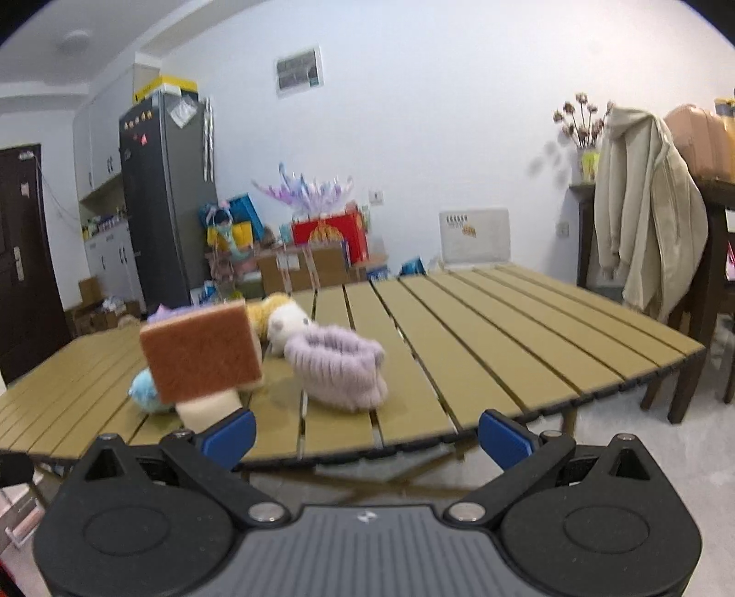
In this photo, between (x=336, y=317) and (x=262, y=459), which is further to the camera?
(x=336, y=317)

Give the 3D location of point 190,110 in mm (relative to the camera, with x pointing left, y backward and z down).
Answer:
(1331, -1903, -1655)

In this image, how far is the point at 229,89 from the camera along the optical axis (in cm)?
198.9

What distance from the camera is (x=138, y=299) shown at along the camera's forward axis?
8.431 ft

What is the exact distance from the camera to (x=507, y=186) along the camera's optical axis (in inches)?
73.01

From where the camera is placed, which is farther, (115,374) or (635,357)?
(115,374)

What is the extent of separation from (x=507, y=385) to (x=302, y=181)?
221.9cm

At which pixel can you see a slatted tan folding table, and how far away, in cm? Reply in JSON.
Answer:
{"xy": [506, 339], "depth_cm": 38.1}

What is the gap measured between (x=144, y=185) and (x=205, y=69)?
1.164m

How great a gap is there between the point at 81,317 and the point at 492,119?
147.04 inches

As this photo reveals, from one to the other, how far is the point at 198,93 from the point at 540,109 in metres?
2.573

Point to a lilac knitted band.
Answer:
(340,366)

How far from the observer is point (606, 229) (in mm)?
921

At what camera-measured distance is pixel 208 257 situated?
2197mm

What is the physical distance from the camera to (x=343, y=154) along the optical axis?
6.689ft

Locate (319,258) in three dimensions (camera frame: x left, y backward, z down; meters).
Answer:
(0.248, -1.678, -0.368)

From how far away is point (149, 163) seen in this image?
1786 mm

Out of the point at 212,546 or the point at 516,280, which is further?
the point at 516,280

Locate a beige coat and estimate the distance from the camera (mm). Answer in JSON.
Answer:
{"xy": [643, 221], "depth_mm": 661}

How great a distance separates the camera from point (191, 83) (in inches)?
76.05
